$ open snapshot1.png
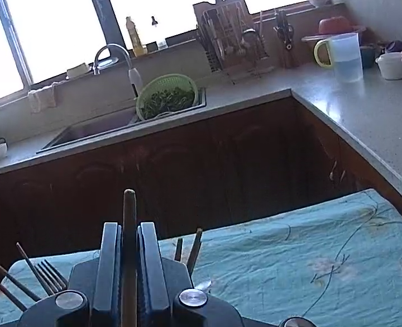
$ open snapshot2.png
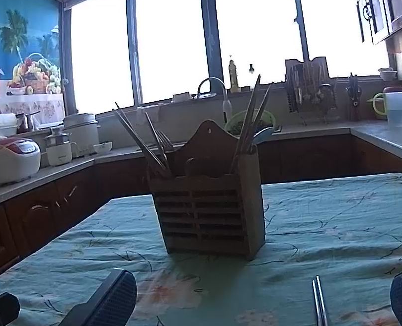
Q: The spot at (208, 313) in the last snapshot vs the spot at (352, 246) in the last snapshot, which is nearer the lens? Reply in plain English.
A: The spot at (208, 313) in the last snapshot is closer to the camera.
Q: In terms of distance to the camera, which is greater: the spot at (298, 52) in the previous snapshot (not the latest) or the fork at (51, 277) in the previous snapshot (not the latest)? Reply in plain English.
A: It's the spot at (298, 52) in the previous snapshot (not the latest).
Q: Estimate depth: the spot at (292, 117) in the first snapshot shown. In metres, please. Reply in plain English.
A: Roughly 1.26m from the viewpoint.
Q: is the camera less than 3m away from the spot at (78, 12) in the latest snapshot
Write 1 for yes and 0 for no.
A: 1
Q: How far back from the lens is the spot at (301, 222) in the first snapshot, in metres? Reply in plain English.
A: Looks like 0.52m.
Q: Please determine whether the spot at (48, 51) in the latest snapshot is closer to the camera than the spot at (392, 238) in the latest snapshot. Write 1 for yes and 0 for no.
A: 0
